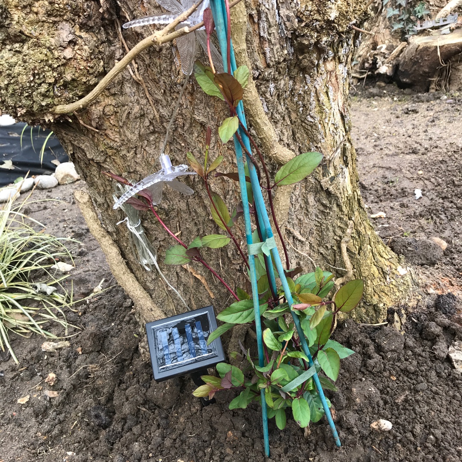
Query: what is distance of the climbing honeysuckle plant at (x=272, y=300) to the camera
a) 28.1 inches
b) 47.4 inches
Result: a) 28.1 inches
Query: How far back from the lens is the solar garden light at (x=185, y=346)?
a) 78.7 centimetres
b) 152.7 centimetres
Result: a) 78.7 centimetres
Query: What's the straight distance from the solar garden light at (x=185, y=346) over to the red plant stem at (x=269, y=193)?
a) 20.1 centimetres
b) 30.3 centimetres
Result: b) 30.3 centimetres
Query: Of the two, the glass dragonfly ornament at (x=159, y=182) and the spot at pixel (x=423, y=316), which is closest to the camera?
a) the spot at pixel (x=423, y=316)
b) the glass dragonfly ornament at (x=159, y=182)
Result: b) the glass dragonfly ornament at (x=159, y=182)
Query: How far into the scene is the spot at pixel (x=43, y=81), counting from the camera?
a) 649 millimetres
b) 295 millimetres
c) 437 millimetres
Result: a) 649 millimetres
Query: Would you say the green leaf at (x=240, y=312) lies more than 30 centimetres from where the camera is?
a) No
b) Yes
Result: b) Yes
